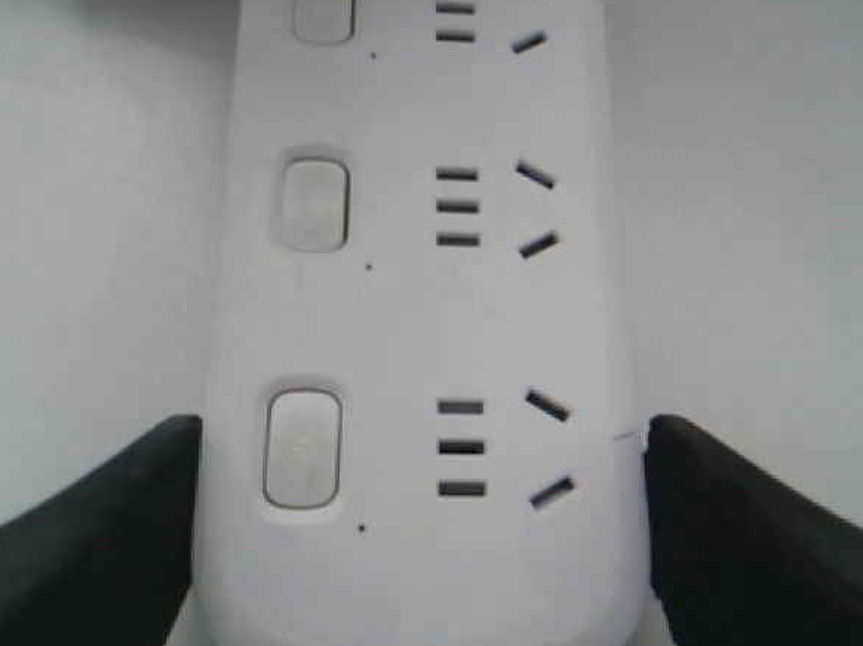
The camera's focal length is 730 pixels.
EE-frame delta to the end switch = left: 2 centimetres, up: 1 centimetre, back: 0 centimetres
